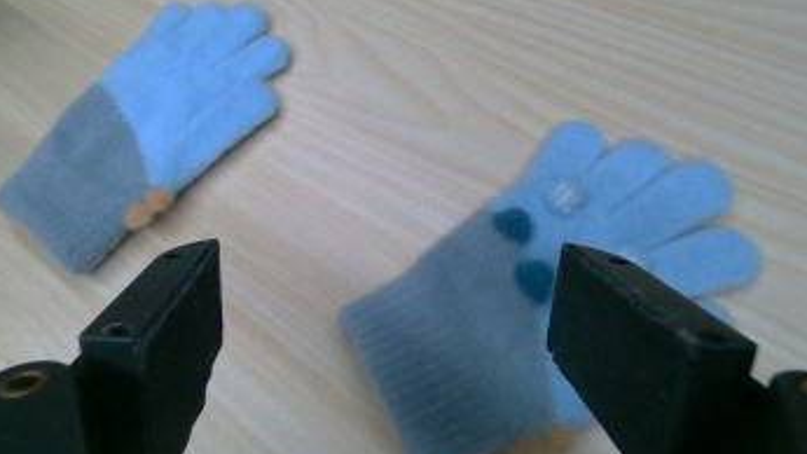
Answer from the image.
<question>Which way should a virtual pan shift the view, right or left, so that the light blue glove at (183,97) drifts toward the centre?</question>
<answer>left</answer>
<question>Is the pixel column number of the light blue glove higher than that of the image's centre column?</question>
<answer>no</answer>
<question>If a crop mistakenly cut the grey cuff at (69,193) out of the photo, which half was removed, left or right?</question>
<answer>left</answer>
